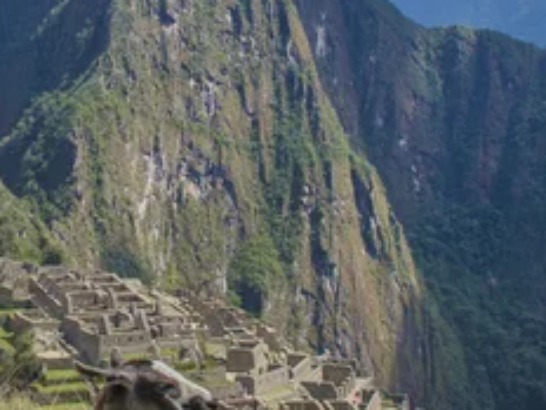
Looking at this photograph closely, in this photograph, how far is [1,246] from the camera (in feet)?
253

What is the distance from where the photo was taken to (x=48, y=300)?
42218mm

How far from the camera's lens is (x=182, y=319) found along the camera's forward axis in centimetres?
4316

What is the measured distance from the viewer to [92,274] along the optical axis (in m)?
55.1

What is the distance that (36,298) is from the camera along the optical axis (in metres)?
43.5

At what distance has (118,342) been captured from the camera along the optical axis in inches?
1404

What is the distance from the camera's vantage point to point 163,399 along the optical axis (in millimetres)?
3637

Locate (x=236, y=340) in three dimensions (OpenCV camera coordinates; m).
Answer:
(-1.78, 6.41, 43.35)

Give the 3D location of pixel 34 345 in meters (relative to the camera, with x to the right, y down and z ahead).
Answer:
(-8.42, 4.96, 31.48)

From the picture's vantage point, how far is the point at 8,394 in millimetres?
10728

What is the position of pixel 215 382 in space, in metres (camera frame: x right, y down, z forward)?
(-2.08, 6.30, 32.40)

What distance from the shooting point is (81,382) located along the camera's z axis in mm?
24743
